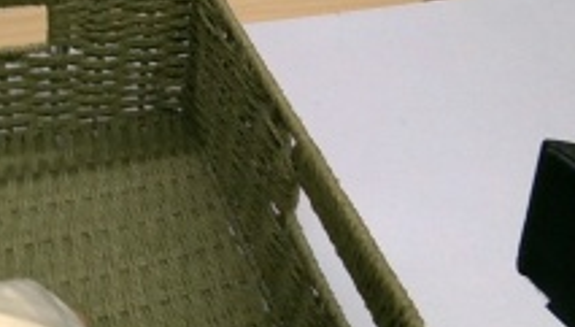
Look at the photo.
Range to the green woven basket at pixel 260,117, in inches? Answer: 10.8 in
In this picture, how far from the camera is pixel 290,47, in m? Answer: 0.495 m
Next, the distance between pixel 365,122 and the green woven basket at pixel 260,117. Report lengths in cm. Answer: 18.7 cm
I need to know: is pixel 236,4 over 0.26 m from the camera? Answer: yes
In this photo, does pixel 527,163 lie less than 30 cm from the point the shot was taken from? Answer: no
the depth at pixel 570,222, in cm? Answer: 8.5 cm
